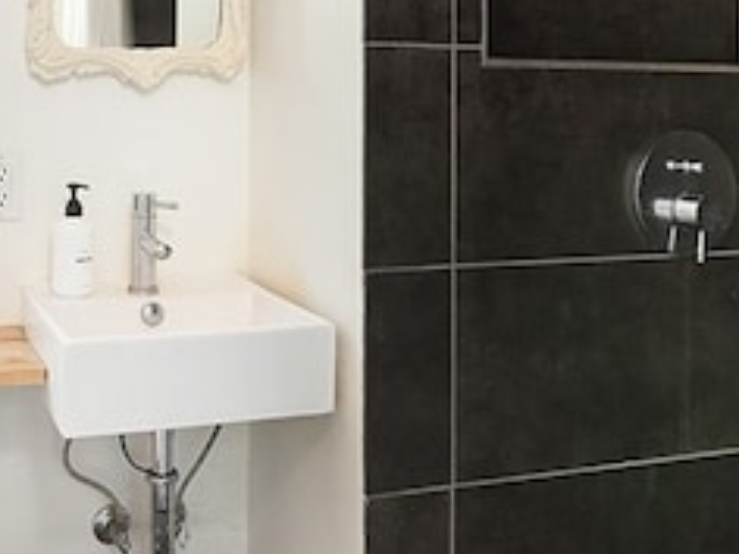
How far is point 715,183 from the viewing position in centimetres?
169

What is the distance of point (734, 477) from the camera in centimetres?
186

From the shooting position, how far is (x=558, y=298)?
5.32 ft

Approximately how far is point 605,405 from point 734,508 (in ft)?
1.13

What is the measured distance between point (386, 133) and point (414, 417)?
1.45 ft

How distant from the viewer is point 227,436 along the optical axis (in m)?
1.89

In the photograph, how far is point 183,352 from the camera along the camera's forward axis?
4.58ft

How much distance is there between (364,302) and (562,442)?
1.43 feet

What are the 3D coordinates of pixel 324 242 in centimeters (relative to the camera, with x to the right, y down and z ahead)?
(-8, -6, 154)

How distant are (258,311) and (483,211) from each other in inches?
16.6

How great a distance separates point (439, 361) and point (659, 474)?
0.48 m

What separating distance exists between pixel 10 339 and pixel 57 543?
0.43m

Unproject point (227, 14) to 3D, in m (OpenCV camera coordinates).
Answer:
(-0.27, -0.51, 1.70)

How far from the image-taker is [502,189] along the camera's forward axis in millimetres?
1537

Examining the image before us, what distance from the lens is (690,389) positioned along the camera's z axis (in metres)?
1.79

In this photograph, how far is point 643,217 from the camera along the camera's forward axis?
5.50 ft

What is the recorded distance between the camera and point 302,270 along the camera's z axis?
5.34 ft

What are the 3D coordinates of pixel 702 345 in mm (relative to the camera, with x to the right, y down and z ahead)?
(550, 101, 1798)
